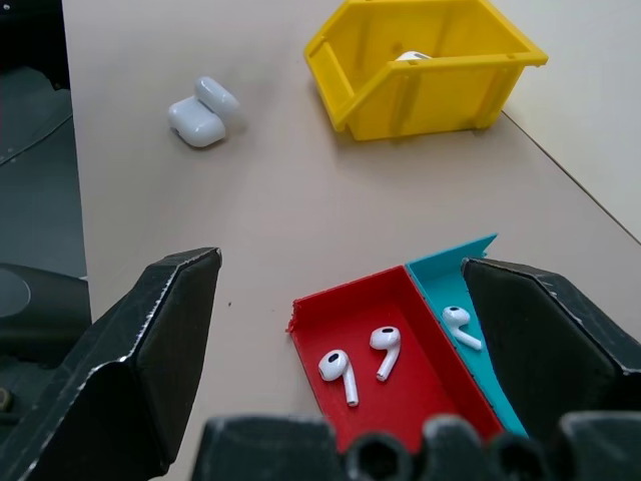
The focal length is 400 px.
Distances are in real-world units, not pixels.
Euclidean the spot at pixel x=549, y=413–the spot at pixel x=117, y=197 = 0.29 m.
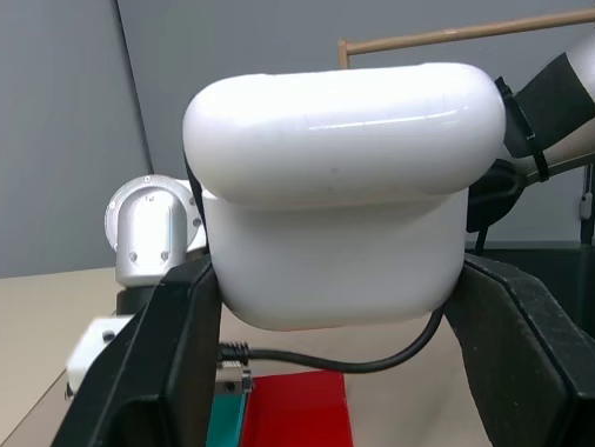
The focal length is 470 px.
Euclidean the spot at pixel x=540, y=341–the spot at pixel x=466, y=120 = 0.03 m.
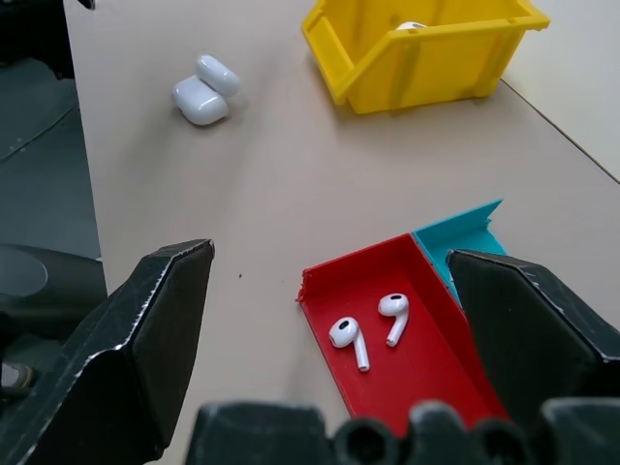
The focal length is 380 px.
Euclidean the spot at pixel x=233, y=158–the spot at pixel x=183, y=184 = 0.04 m.
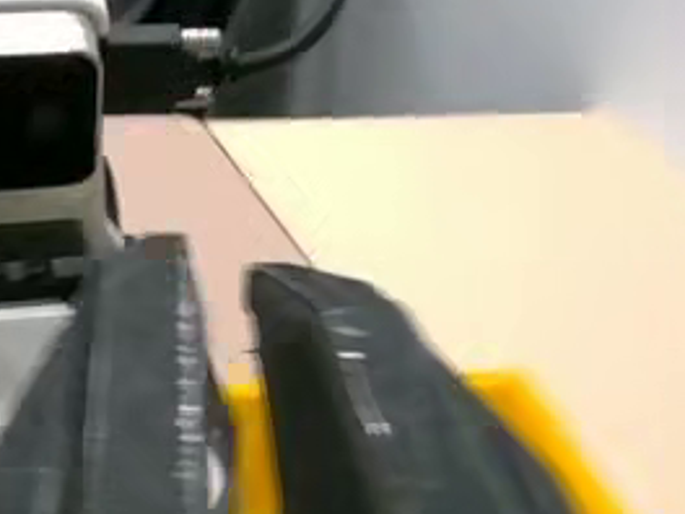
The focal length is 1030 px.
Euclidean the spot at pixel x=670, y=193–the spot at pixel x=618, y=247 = 0.14 m.
